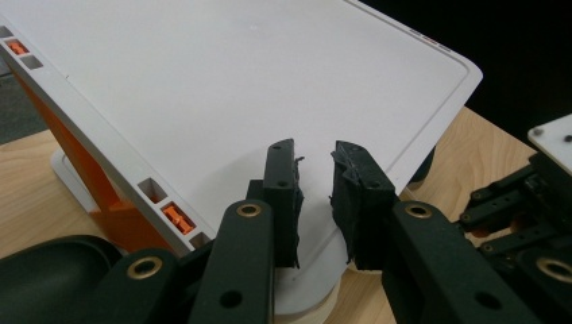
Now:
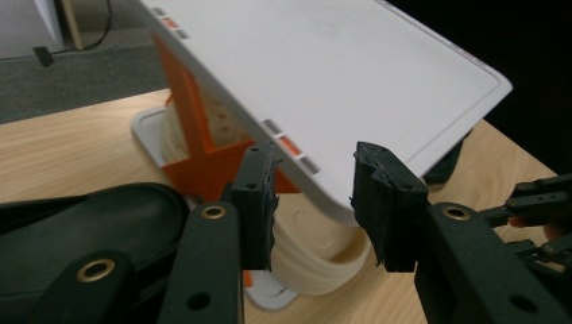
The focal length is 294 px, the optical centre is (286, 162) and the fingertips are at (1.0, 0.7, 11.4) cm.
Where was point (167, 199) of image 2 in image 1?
[93, 254]
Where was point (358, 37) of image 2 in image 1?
[297, 34]
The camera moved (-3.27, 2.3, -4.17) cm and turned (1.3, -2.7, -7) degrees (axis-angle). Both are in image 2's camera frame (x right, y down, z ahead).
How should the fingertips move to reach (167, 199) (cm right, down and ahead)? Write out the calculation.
Same point in image 1: (93, 254)
Lens distortion: small
Corrected for the turn = (93, 254) rotated by (-1.3, 2.7, 7) degrees = (101, 236)
Disparity in x = 101 − 167 = -66 px
Pixels from centre = 101 − 286 = -185 px
Depth = (focal length × move right − pixels from centre × move ahead) / disparity = (294 × (-3.27) − (-185) × (-4.17)) / (-66) = (-961.38 − 771.45) / (-66) = -1732.83 / (-66) = 26.3 cm
Right of the camera = (x − centre x) × depth / focal length = (167 − 286) × 26.3 / 294 = -10.6 cm
Down from the camera = (y − centre y) × depth / focal length = (199 − 162) × 26.3 / 294 = 3.3 cm
Offset = (right, down, depth) − fingertips = (-10.6, 3.3, 26.3) − (1.0, 0.7, 11.4) = (-11.6, 2.6, 14.9) cm
Between the fingers? no
